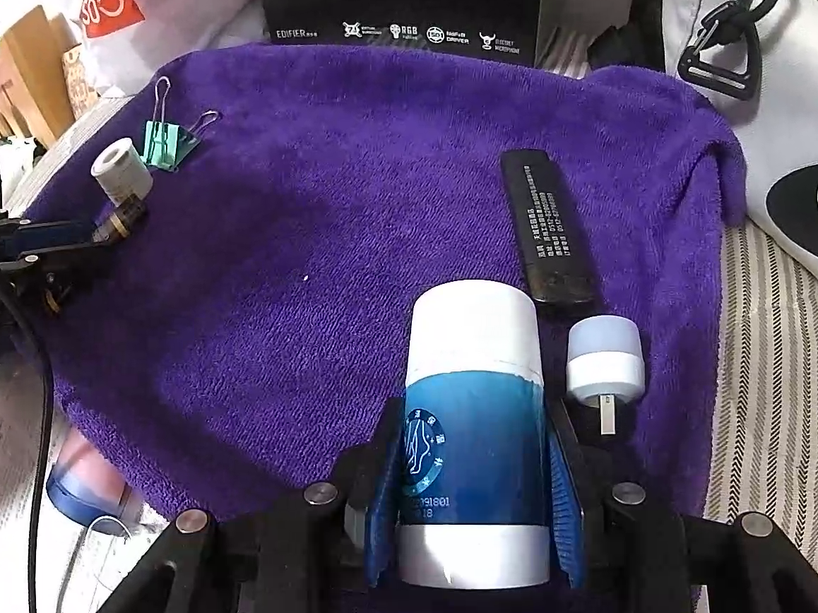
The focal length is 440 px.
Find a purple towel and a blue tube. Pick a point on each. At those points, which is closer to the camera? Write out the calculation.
Purple towel: at (324, 244), depth ≈ 16.2 cm
Blue tube: at (474, 429), depth ≈ 9.0 cm
Depths: 9.0 < 16.2
Closer: blue tube
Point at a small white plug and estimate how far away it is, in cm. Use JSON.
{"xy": [606, 361], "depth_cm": 11.3}
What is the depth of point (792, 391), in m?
0.133
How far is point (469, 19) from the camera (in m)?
0.224
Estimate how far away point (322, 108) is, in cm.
21.0
